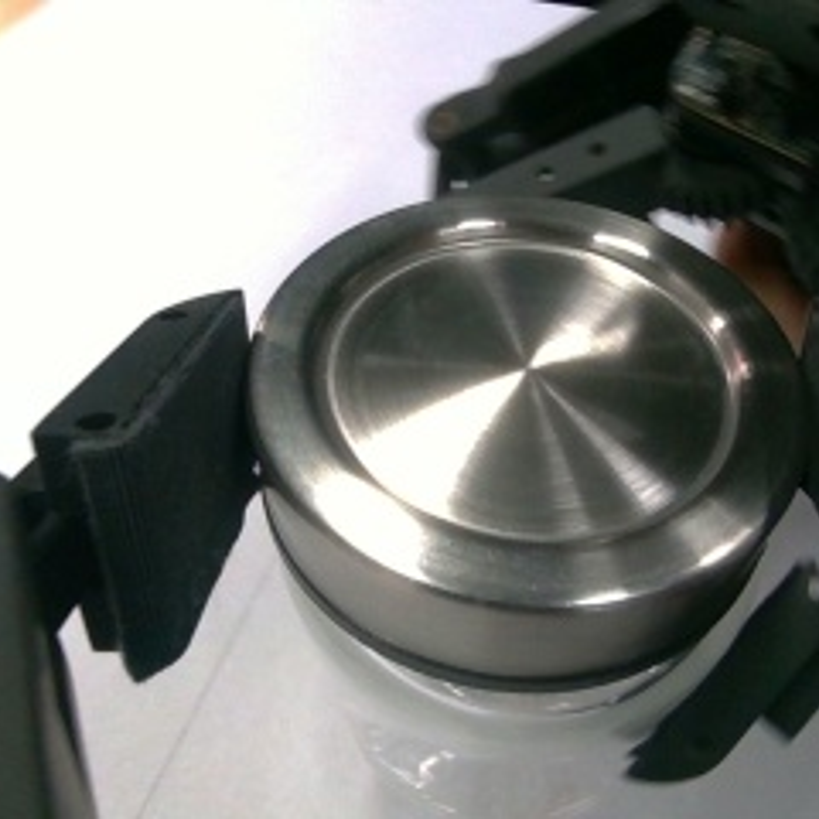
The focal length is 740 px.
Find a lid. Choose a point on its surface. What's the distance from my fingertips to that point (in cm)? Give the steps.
Where the fingertips would meet: pixel (510, 377), depth ~ 10.8 cm
Lid: pixel (523, 377), depth ~ 9.6 cm
Ahead = object depth - fingertip depth = 9.6 - 10.8 = -1.2 cm
Right of the fingertips ~ 0.1 cm
Down from the fingertips ~ 0.0 cm
Straight-line distance = sqrt(ahead**2 + right**2 + down**2) = sqrt((-1.2)**2 + 0.1**2 + 0.0**2) = 1.2 cm
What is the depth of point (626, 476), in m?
0.088
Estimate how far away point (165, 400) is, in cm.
7.9
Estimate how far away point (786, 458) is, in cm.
9.1
